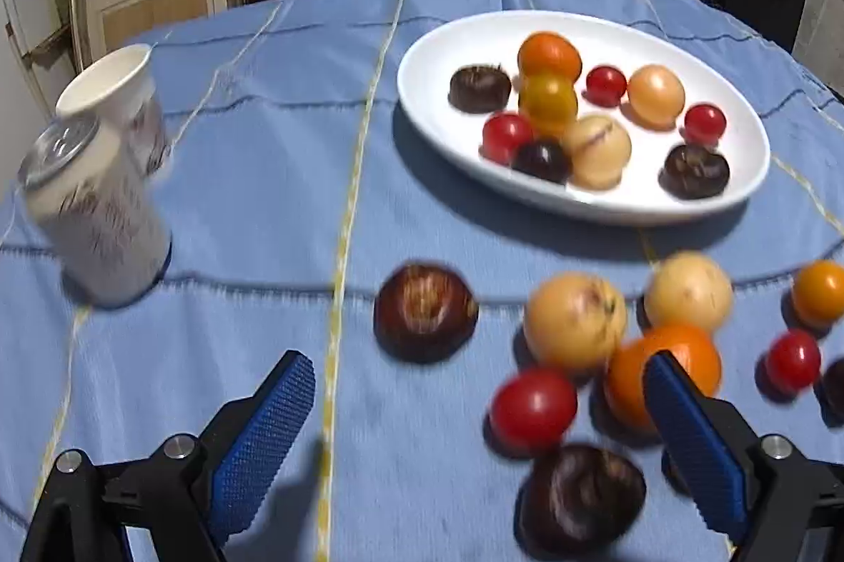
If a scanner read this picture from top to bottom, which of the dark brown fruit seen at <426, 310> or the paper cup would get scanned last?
The dark brown fruit

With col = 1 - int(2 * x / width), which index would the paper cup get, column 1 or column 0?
Column 1

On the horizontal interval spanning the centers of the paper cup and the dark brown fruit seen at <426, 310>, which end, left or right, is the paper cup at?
Left

